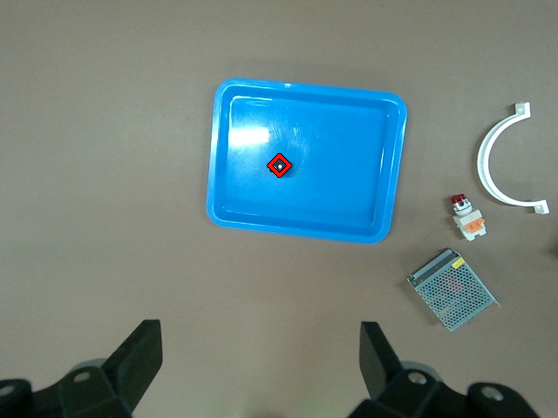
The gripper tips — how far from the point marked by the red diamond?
43.6 cm
